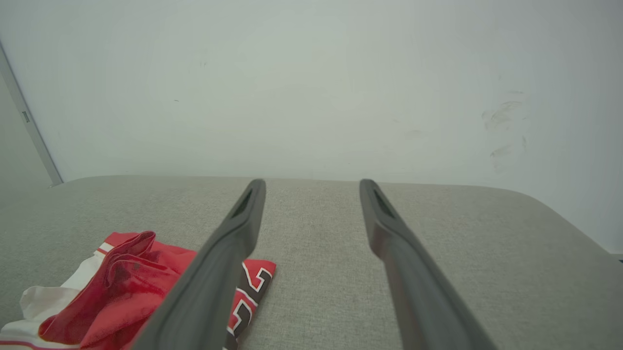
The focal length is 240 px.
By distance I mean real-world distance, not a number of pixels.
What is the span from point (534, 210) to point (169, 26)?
89.0 cm

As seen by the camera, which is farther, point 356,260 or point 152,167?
point 152,167

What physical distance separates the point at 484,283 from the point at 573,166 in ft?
1.83

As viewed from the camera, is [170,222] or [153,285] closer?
[153,285]

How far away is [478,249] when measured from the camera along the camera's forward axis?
0.963 feet

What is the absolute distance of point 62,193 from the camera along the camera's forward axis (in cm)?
50.7

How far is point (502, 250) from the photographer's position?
0.960 feet

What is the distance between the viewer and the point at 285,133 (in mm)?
650

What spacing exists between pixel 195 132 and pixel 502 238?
740 millimetres

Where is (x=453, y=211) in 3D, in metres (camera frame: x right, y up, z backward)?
(0.228, -0.064, -0.374)

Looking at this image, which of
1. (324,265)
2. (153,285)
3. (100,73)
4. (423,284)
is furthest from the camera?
(100,73)

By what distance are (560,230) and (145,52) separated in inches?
38.14

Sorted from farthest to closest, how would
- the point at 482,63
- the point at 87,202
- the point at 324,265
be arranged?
the point at 482,63 → the point at 87,202 → the point at 324,265

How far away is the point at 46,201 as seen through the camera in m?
0.47

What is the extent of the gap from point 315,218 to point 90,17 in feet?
2.78

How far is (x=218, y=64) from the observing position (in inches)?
24.29

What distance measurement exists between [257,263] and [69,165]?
104.1cm

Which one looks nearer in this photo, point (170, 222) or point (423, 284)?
point (423, 284)

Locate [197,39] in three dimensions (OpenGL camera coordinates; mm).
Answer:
(-288, 339, -605)

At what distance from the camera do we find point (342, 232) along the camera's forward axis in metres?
0.33

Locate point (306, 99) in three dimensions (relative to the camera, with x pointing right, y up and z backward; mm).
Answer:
(-7, 183, -609)

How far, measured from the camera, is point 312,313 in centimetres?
22.4

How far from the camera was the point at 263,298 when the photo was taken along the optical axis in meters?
0.24
